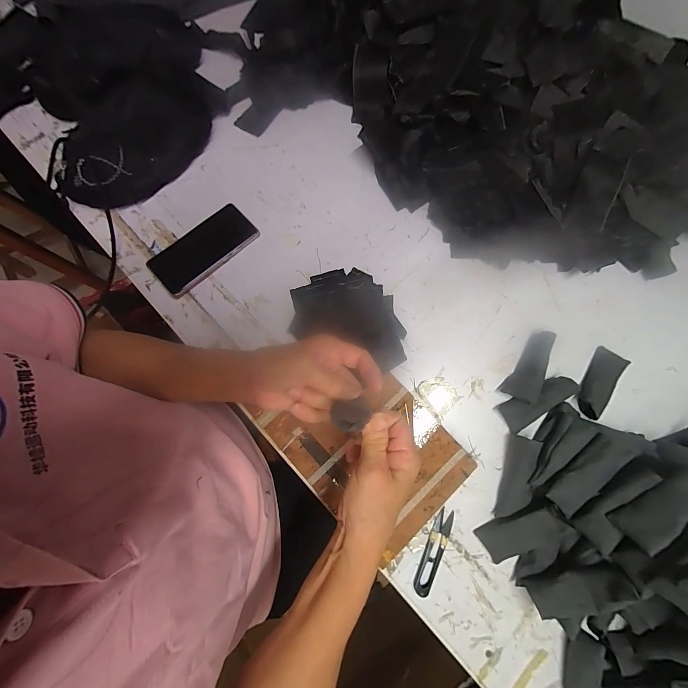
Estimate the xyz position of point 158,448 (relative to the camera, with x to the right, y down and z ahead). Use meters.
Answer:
(-0.154, 0.087, 0.250)

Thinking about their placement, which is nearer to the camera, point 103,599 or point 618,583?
point 103,599

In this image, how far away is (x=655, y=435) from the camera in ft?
1.372

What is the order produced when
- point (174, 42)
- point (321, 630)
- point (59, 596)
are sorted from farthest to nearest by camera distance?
point (174, 42) → point (321, 630) → point (59, 596)

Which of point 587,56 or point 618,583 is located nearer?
point 618,583

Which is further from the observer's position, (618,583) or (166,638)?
(618,583)

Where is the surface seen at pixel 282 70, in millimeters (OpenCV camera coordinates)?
(-112, -499, 548)

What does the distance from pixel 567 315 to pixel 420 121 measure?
380mm

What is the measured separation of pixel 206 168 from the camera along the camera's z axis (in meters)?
0.508

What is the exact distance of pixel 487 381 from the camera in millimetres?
430

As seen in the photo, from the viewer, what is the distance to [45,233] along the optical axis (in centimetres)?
111.7

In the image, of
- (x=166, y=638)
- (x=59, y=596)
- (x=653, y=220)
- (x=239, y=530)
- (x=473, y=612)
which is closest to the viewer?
(x=59, y=596)

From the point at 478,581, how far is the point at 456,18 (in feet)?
2.732

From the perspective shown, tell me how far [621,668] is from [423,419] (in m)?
0.336

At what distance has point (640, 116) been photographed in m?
0.442

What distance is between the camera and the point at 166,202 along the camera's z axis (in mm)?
487

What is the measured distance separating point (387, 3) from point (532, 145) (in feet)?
1.105

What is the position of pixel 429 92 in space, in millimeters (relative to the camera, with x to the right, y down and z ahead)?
(133, -391, 466)

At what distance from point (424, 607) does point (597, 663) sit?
185 mm

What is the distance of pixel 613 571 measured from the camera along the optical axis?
1.061ft

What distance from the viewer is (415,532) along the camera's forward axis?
378 millimetres

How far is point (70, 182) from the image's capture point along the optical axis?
45.2cm

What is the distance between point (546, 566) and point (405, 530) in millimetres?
170
